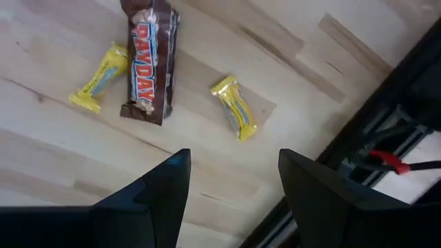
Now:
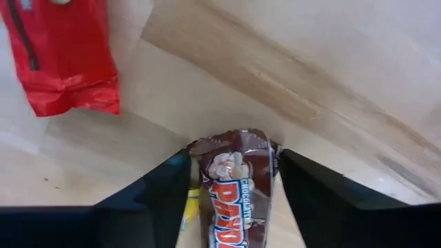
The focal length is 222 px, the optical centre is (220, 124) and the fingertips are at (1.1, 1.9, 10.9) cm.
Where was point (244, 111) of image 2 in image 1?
out of view
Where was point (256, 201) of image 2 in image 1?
[160, 39]
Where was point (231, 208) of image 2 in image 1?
[144, 43]
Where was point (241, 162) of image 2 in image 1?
[152, 13]
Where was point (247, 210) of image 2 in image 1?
[154, 46]
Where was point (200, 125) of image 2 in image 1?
out of view
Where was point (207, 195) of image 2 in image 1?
[131, 36]
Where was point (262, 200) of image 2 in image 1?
[163, 36]
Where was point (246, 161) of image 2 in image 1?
[155, 11]
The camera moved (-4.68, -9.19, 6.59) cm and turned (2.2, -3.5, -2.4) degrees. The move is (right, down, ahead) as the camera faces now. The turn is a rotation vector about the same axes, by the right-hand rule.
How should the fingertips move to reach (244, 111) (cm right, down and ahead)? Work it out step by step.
In image 1: out of view, so can't triangulate
Depth by eye ≈ 10.6 cm
Right of the camera = (x - centre x) × depth / focal length = (244 - 220) × 10.6 / 222 = 1.1 cm
Down from the camera = (y - centre y) × depth / focal length = (111 - 124) × 10.6 / 222 = -0.6 cm
From the fingertips = (right, down, depth) - fingertips = (1.1, -0.6, 10.6) - (1.1, 1.9, 10.9) = (0.0, -2.5, -0.3) cm
Between the fingers? no
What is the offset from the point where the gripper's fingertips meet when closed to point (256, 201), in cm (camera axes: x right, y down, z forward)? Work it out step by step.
In image 1: (160, 39)
Lens distortion: small
With the camera's turn undone = (160, 39) rotated by (-2.2, 3.5, 2.4) degrees = (178, 48)
Disparity in y = 48 - 201 = -153 px
Pixels from centre = 48 - 124 = -76 px
Depth = (focal length × move down - pixels from centre × move ahead) / disparity = (222 × (-9.19) - (-76) × 6.59) / (-153) = (-2040.18 - (-500.84)) / (-153) = -1539.34 / (-153) = 10.1 cm
Right of the camera = (x - centre x) × depth / focal length = (256 - 220) × 10.1 / 222 = 1.6 cm
Down from the camera = (y - centre y) × depth / focal length = (201 - 124) × 10.1 / 222 = 3.5 cm
From the fingertips = (right, down, depth) - fingertips = (1.6, 3.5, 10.1) - (1.1, 1.9, 10.9) = (0.5, 1.6, -0.8) cm
Between the fingers? maybe
